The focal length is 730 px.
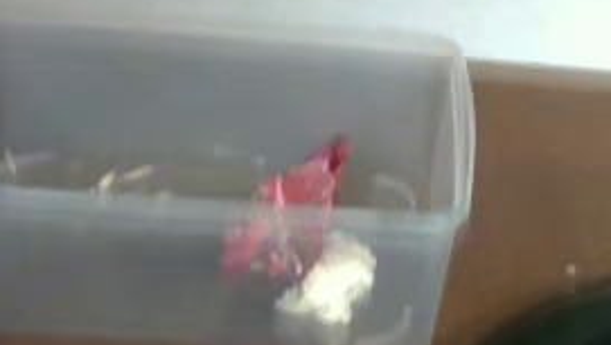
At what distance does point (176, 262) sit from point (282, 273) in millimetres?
46

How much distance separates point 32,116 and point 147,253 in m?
0.224

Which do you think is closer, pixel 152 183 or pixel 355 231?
pixel 355 231

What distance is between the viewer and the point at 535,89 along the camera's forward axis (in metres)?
0.607

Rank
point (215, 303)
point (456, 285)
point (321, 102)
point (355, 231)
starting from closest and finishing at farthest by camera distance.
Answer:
point (355, 231) < point (215, 303) < point (456, 285) < point (321, 102)

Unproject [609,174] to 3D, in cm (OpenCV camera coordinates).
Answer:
(21.9, 0.2, 50.2)

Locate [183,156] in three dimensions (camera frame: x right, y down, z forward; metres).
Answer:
(-0.079, -0.011, 0.515)

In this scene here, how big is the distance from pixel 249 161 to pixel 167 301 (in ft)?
0.550

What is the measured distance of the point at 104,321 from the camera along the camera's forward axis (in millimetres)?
375

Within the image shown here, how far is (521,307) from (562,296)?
0.088 feet

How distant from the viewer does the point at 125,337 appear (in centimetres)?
38.2

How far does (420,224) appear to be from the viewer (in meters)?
0.303

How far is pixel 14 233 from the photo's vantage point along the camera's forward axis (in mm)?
341

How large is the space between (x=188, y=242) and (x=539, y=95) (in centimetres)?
37.7

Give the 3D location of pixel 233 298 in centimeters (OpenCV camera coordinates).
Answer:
(-3.1, 5.7, 34.7)

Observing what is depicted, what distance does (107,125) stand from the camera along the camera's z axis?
20.13 inches

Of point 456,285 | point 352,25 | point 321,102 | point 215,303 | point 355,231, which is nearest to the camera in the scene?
point 355,231

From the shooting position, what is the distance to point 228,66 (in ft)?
1.545

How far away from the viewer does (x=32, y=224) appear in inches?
13.20

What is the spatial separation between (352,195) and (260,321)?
0.145 meters

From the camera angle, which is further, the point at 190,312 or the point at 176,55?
the point at 176,55

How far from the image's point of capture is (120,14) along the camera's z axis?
684 mm

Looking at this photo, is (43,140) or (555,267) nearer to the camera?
(555,267)
